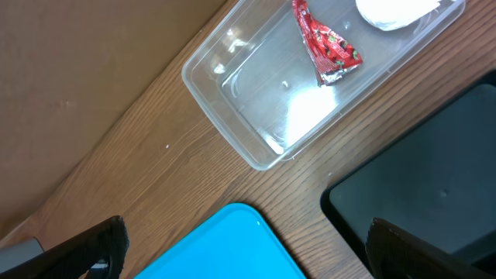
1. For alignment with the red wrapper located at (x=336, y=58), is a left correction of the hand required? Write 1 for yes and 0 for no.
0
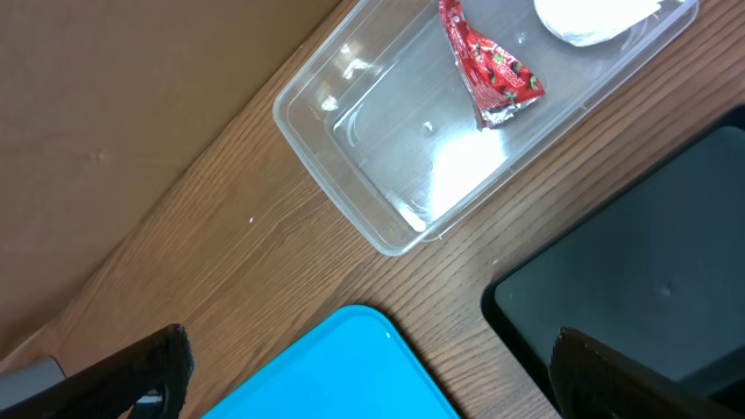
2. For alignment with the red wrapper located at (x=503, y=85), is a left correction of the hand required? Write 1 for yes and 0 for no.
0
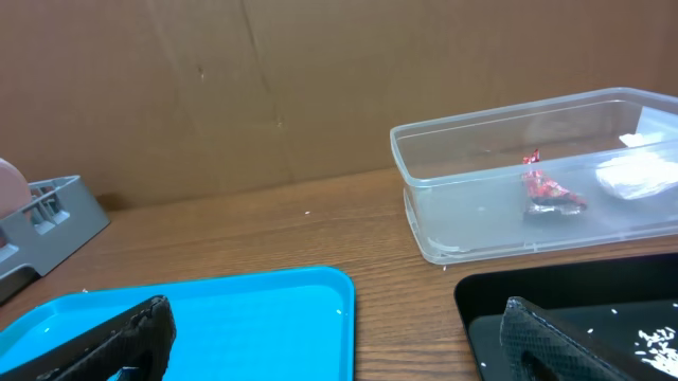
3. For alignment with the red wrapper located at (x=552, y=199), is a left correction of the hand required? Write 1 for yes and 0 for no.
0
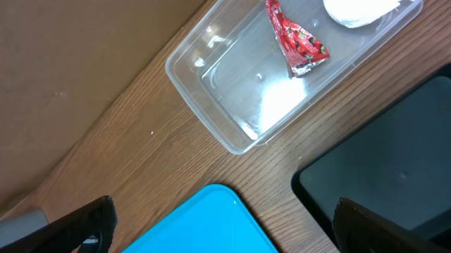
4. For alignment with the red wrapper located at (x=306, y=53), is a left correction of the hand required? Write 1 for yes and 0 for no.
0
